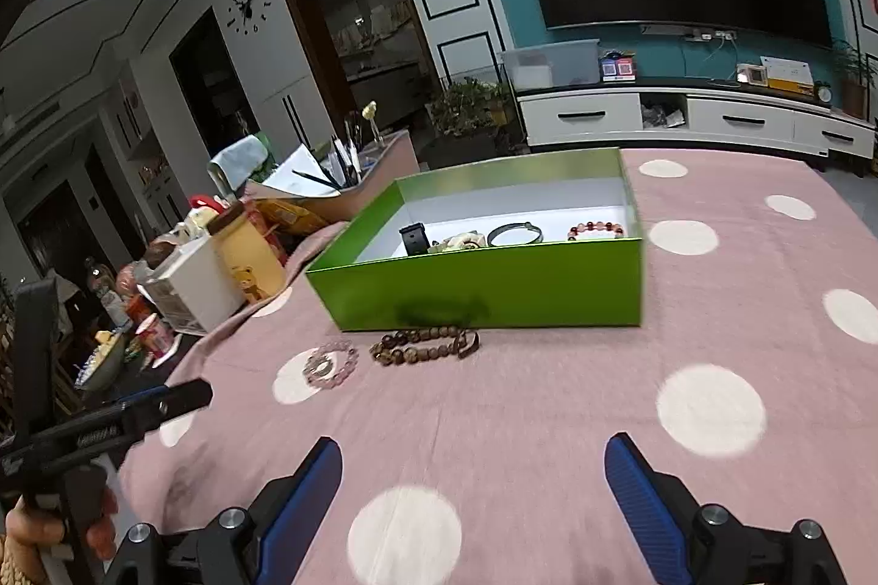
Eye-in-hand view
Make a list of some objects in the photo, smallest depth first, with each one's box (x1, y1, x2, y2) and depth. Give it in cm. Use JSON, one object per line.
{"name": "green box", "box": [306, 148, 644, 331], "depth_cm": 23.8}
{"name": "brown wooden bead bracelet", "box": [369, 326, 480, 366], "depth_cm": 31.8}
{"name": "black plastic object", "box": [399, 223, 430, 256], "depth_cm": 32.1}
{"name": "white box", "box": [140, 235, 246, 335], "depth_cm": 41.4}
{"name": "yellow plastic jar", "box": [207, 204, 285, 304], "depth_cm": 43.0}
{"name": "white TV cabinet", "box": [516, 80, 875, 165], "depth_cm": 128.0}
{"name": "clear plastic storage bin", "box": [502, 39, 601, 92], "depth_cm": 141.7}

